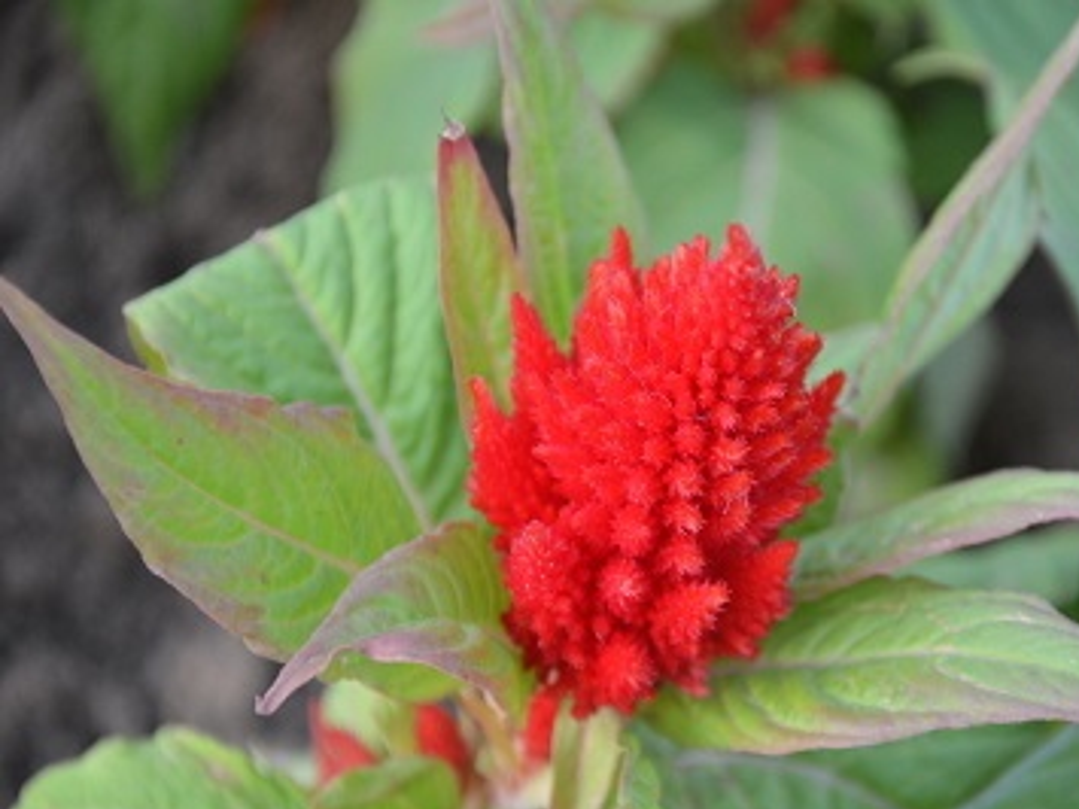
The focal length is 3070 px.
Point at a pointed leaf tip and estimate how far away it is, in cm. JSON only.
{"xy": [417, 621], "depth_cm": 38.2}
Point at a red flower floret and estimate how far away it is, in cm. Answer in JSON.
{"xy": [654, 472], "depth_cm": 38.7}
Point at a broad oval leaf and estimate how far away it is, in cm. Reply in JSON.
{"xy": [931, 676], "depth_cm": 39.0}
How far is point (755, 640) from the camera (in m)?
0.411
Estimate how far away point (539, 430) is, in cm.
39.8
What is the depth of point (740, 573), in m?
0.400
